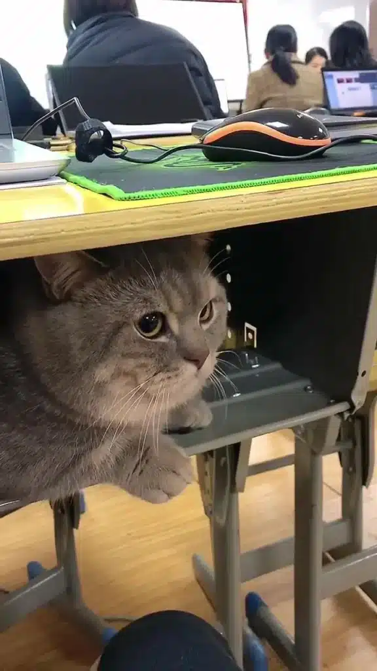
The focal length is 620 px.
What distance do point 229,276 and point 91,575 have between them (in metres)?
0.82

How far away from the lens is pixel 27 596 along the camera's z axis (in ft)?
4.03

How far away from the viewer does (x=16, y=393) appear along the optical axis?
73cm

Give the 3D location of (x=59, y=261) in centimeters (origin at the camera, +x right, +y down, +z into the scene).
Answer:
(-13, -8, 63)

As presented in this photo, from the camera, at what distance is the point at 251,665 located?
1118 millimetres

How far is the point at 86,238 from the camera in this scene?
451mm

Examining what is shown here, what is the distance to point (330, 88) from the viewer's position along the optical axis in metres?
1.75

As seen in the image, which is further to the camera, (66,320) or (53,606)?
(53,606)

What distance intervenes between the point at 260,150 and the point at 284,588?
1.03 meters

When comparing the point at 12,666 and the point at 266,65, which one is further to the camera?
the point at 266,65

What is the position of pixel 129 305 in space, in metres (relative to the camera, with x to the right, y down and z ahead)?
(-0.07, -0.03, 0.70)

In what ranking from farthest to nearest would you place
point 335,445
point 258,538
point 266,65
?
point 266,65 > point 258,538 > point 335,445

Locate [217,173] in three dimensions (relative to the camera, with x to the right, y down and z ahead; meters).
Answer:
(0.03, -0.16, 0.63)

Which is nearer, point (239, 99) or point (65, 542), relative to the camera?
point (65, 542)

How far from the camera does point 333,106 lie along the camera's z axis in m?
1.70

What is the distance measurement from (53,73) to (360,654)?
4.89ft

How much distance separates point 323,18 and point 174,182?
2.38 metres

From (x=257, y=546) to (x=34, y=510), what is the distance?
615 mm

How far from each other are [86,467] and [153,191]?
1.19 ft

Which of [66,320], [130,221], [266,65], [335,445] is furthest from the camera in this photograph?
[266,65]

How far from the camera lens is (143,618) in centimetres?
82

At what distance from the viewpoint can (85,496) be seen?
1661 millimetres

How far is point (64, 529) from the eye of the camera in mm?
1252
